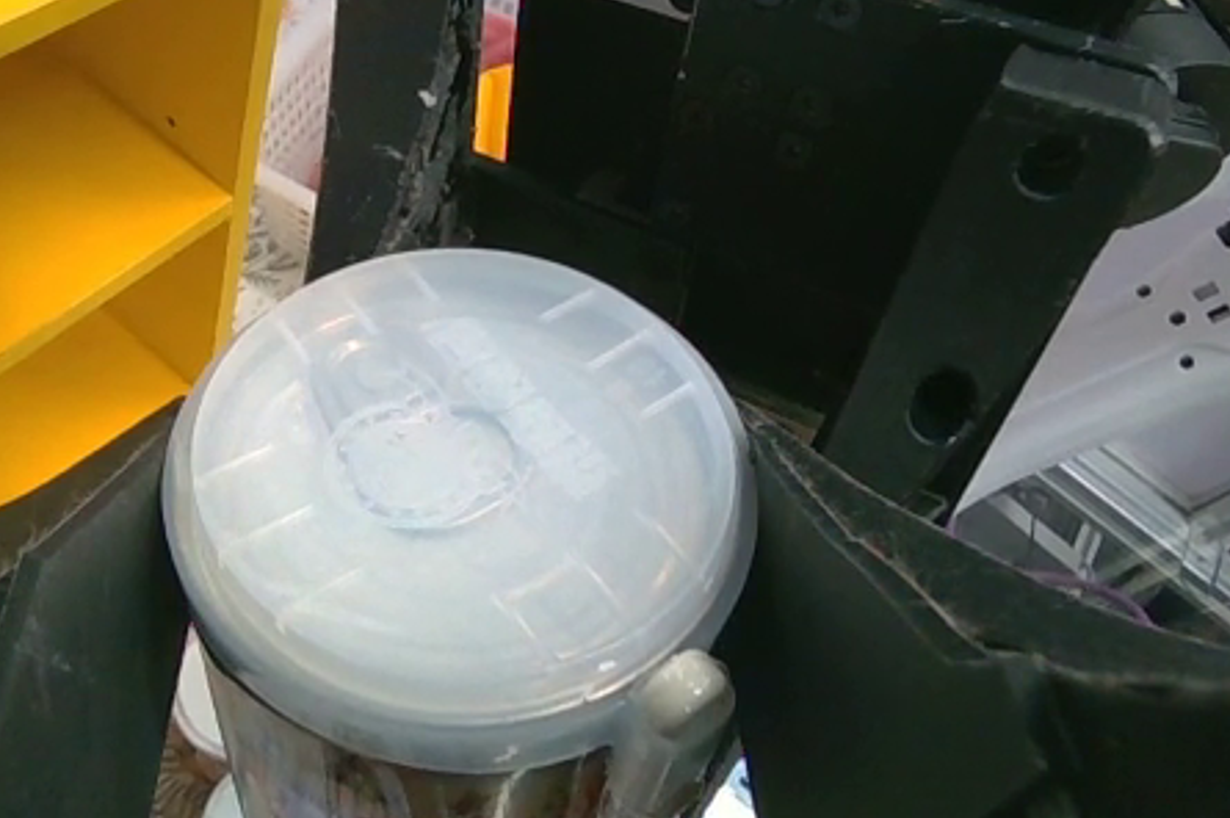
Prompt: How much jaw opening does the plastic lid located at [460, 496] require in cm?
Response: 6.1

